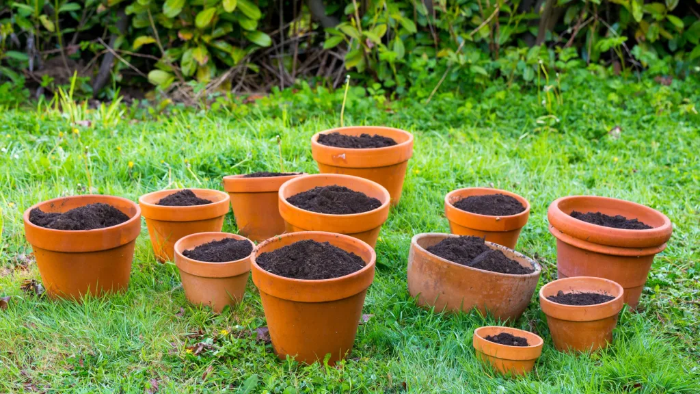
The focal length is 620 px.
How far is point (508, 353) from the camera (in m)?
2.23
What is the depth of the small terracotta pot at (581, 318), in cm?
237.1
